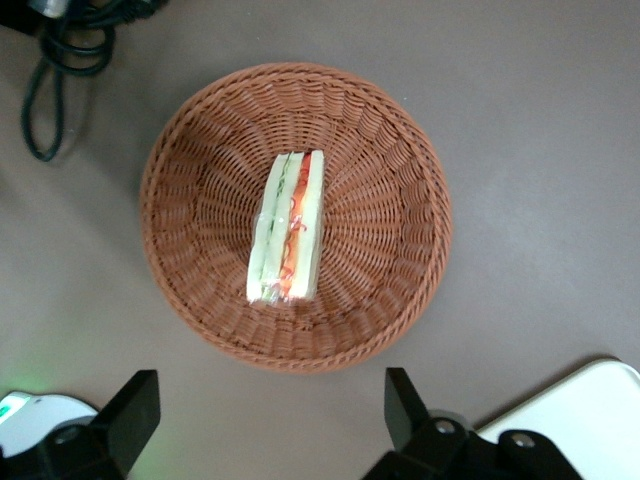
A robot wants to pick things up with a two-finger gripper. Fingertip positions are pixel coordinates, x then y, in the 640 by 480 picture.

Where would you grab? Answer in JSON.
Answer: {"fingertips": [[236, 249], [332, 240]]}

